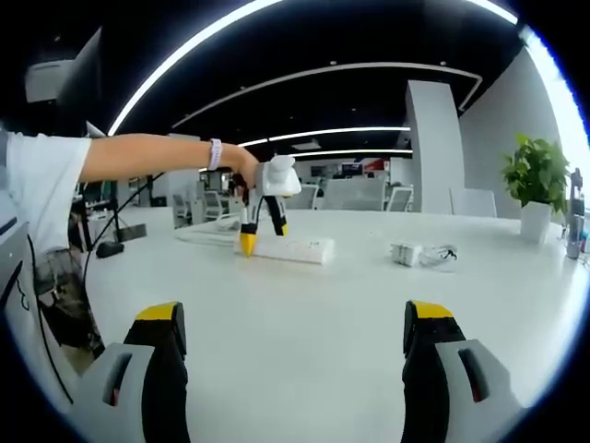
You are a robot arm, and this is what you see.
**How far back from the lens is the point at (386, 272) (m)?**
0.285 meters.

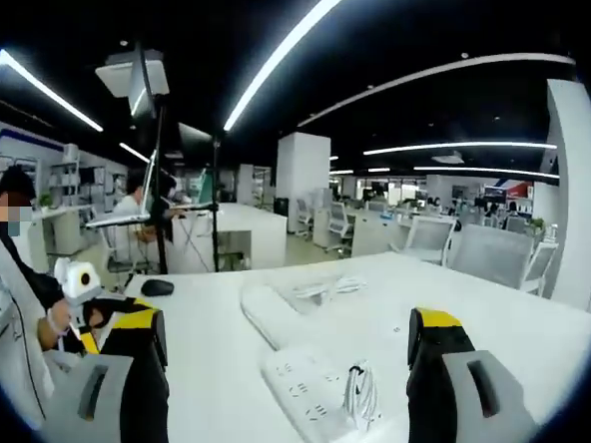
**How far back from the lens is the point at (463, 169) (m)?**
3.385 meters.

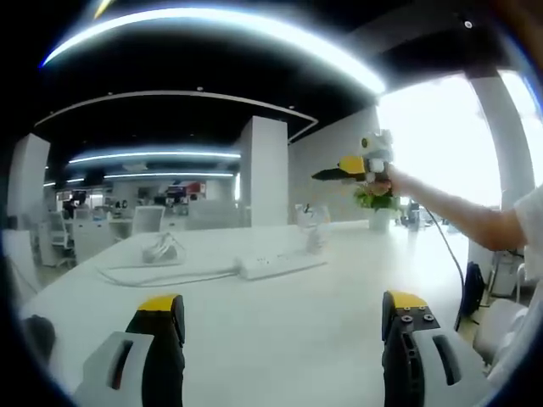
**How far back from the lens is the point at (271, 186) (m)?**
3.138 meters.

